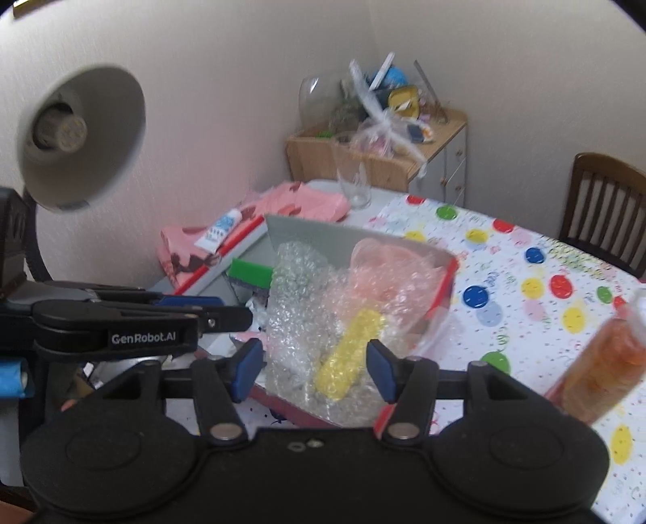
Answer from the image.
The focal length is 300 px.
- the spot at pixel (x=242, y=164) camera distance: 27 inches
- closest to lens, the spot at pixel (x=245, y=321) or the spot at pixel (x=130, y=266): The spot at pixel (x=245, y=321)
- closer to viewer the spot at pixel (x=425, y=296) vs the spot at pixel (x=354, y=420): The spot at pixel (x=354, y=420)
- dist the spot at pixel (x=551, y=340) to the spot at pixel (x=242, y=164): 29 inches
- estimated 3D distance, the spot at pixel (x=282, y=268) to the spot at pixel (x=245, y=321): 4 inches
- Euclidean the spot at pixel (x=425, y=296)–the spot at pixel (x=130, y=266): 22 inches
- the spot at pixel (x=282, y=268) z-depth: 12 inches
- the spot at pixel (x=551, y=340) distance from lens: 12 inches
